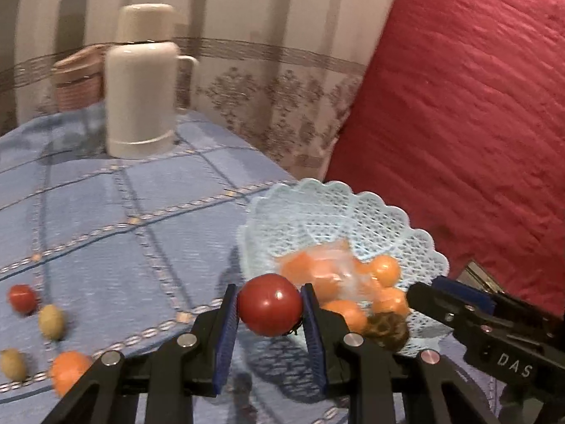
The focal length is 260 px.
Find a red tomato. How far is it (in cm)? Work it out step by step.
Pixel: (268, 301)
Edge pixels: (247, 282), (292, 327)
Size in the image = √((292 - 247)² + (327 - 282)²) = 64 px
Actual size ≈ 2.8 cm
Distance = focal length × actual size / size in the image = 260 × 2.8 / 64 = 11.4 cm
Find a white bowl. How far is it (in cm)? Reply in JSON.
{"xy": [304, 214], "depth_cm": 28.2}
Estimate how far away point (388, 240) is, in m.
0.28
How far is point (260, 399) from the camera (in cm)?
15.3
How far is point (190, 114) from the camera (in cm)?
51.9
